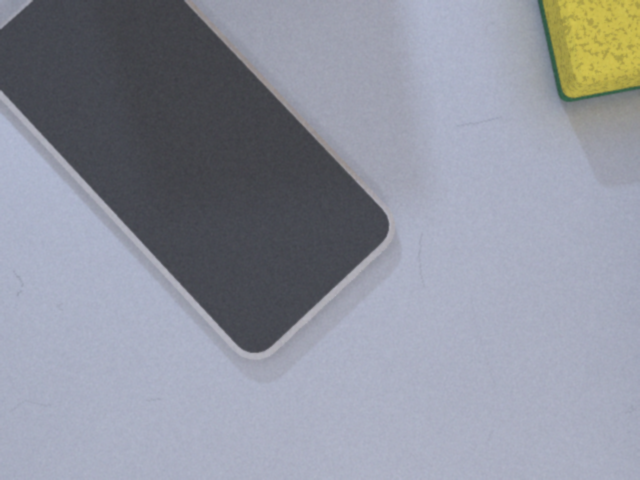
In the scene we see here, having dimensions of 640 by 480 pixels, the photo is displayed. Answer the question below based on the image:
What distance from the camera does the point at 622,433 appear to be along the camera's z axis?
39.2cm

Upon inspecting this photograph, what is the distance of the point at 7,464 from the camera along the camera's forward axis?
390 mm

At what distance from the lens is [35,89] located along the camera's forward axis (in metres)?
0.40

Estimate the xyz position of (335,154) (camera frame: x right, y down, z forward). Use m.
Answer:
(0.005, -0.029, 0.394)

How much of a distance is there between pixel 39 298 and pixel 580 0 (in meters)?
0.20

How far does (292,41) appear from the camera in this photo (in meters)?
0.41

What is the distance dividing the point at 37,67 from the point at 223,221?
0.08 meters

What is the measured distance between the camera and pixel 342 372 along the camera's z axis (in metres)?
0.39

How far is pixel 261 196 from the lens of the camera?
0.39 m

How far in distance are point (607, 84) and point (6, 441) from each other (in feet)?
0.75

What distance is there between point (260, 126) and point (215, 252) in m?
0.04

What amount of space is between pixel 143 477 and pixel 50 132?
0.12 meters

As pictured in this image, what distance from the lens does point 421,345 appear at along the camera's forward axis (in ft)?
1.29

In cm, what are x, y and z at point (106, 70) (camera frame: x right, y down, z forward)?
(-7.2, -5.7, 39.6)

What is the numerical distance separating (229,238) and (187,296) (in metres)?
0.02

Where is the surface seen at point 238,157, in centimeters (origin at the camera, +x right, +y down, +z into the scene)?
(-2.7, -2.7, 39.3)

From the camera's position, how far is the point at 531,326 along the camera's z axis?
395 millimetres

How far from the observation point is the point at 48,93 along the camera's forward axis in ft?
1.30
